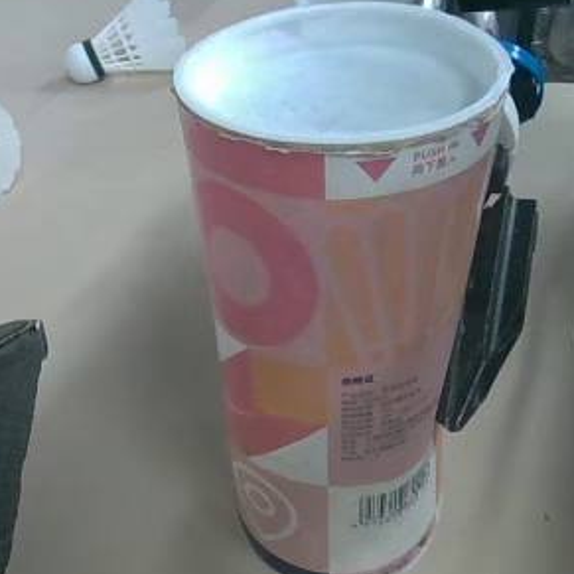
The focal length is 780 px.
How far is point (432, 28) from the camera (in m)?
0.166
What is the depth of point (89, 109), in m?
0.479
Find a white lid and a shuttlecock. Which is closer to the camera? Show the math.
White lid: pixel (361, 73), depth ≈ 16.3 cm
Shuttlecock: pixel (139, 42), depth ≈ 46.9 cm
Compare the depths: 16.3 < 46.9
Closer: white lid
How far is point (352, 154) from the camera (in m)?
0.134
